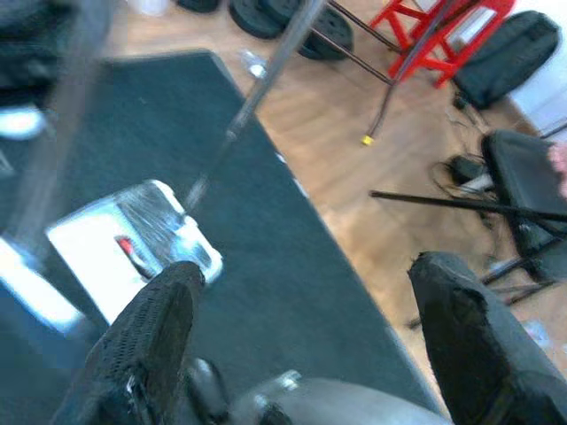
For the dustpan located at (134, 249) versus the spot at pixel (370, 362), closer to the camera is the dustpan located at (134, 249).
Depth-wise, of the spot at pixel (405, 244) and the spot at pixel (248, 298), the nearer is the spot at pixel (248, 298).
Depth comparison of the spot at pixel (524, 171) and the spot at pixel (145, 267): the farther is the spot at pixel (524, 171).
